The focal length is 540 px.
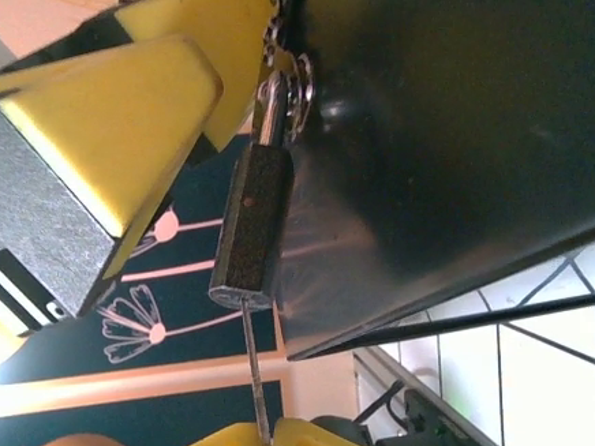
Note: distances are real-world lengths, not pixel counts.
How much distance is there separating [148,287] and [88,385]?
160 mm

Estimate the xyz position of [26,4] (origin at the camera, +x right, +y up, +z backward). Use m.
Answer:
(-0.345, 0.279, -0.671)

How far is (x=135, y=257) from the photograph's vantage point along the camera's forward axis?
2.337ft

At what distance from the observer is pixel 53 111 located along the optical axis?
0.100m

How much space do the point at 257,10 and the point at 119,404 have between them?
0.683 meters

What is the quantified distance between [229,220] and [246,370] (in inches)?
26.35

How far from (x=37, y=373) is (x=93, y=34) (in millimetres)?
652

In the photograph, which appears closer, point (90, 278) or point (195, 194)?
point (90, 278)

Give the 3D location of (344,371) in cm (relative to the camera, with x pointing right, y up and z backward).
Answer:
(6.8, -21.7, -78.3)

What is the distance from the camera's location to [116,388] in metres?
0.717

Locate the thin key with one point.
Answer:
[255,373]

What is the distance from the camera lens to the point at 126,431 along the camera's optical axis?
72.3 centimetres

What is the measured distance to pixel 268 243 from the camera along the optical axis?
0.116 metres

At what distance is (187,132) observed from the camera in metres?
0.111

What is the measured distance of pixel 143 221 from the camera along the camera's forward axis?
0.390ft

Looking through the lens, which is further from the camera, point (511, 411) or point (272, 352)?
point (272, 352)

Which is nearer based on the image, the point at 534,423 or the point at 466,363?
the point at 534,423

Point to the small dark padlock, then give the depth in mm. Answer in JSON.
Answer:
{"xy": [254, 236], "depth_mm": 116}

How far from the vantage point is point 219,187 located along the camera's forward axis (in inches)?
28.63
